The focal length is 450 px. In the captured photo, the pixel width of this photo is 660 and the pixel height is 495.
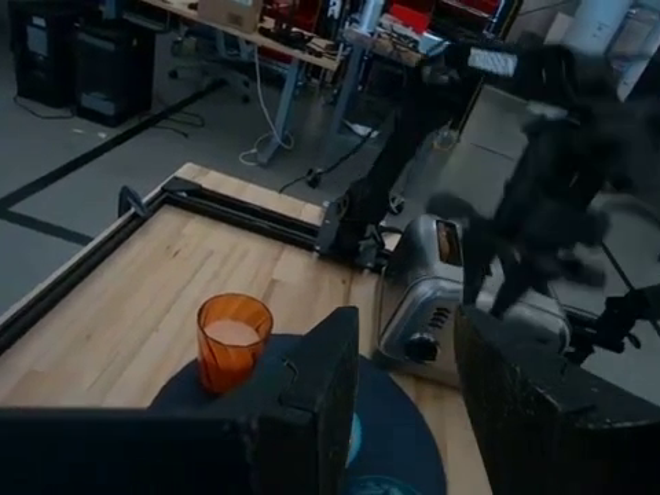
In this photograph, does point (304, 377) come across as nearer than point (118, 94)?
Yes

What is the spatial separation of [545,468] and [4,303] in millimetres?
2014

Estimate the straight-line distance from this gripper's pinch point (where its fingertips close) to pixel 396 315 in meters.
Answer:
0.570

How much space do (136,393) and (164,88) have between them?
3637mm

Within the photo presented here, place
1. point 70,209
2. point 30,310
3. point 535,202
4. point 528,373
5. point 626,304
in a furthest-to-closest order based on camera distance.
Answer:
point 70,209, point 626,304, point 30,310, point 535,202, point 528,373

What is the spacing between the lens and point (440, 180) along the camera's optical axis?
3724 millimetres

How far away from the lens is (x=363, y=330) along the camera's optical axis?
76.5 cm

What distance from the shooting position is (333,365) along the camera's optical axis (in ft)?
0.240

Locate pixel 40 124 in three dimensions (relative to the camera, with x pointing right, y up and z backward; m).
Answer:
(-1.669, 0.714, -2.747)

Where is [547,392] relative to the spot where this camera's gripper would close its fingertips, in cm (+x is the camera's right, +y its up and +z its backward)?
(1.1, -0.1, 4.6)

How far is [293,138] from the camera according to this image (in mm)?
3656

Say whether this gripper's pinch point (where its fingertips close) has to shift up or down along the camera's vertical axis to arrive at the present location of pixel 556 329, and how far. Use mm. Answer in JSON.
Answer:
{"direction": "down", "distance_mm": 100}

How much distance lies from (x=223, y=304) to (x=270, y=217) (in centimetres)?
40.4

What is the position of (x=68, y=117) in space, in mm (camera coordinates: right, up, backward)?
(-1603, 800, -2902)

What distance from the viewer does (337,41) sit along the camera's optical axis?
2.920 meters

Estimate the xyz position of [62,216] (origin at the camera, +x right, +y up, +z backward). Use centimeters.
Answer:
(-121.3, 14.1, -215.1)

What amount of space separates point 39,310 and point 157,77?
372.5 centimetres

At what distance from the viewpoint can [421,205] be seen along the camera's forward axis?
3.220 metres

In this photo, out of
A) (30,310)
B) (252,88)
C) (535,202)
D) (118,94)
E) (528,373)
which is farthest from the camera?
(252,88)

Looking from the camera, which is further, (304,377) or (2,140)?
(2,140)

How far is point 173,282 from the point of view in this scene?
2.425 ft

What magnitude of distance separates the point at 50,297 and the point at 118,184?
2.026m

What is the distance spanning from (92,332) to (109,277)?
11.5 cm

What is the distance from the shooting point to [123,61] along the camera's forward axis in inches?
110.93

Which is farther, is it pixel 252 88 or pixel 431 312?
pixel 252 88

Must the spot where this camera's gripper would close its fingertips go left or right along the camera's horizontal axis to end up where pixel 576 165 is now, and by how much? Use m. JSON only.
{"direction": "right", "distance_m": 0.207}

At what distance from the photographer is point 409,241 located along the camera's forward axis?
2.520ft
